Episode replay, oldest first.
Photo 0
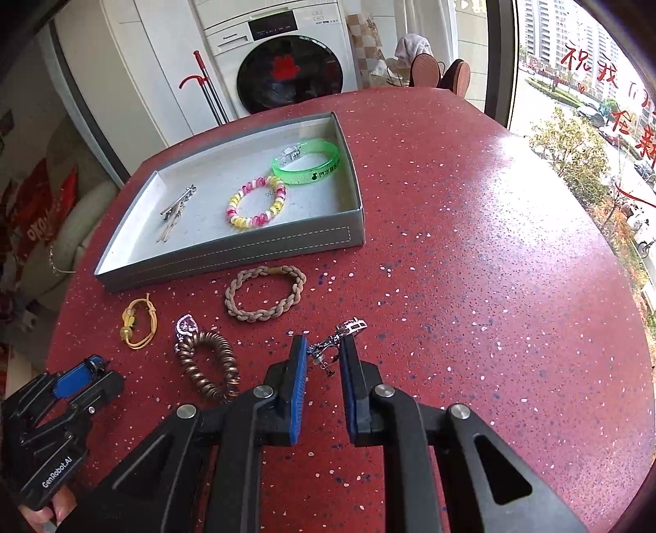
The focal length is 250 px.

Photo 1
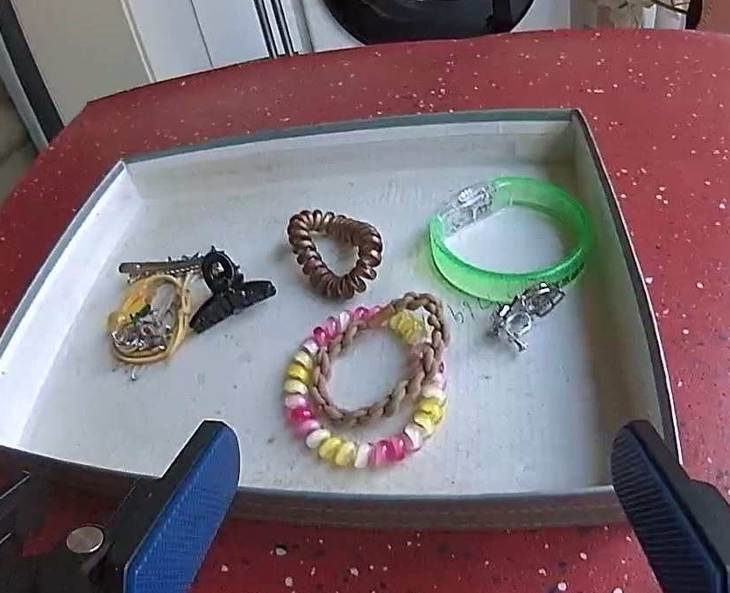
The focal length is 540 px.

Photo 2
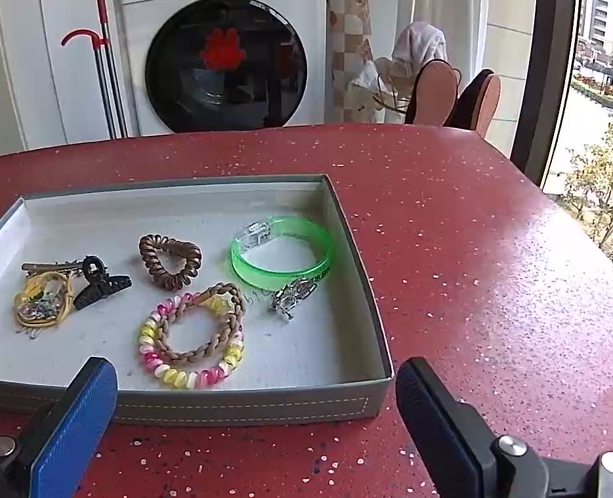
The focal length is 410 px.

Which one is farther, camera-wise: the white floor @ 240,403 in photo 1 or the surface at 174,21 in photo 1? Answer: surface at 174,21 in photo 1
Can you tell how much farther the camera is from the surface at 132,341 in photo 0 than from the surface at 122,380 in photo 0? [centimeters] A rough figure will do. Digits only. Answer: 5
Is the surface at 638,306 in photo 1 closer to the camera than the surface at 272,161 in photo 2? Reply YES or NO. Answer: YES
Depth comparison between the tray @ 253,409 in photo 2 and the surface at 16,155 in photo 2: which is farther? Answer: surface at 16,155 in photo 2
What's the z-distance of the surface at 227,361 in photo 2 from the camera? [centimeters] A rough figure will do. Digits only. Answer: 22
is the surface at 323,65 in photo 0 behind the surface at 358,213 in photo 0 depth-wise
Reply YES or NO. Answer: YES
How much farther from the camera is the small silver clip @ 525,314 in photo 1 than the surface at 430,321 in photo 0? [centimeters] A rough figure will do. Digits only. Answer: 6
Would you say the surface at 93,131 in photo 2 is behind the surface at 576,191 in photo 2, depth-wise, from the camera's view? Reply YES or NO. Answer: NO
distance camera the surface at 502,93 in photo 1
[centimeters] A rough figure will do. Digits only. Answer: 36
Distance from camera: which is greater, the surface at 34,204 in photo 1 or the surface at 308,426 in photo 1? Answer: surface at 34,204 in photo 1
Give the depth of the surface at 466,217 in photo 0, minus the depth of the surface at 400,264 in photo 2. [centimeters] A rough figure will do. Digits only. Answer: -12
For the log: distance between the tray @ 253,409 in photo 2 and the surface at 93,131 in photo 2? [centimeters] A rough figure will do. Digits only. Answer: 127
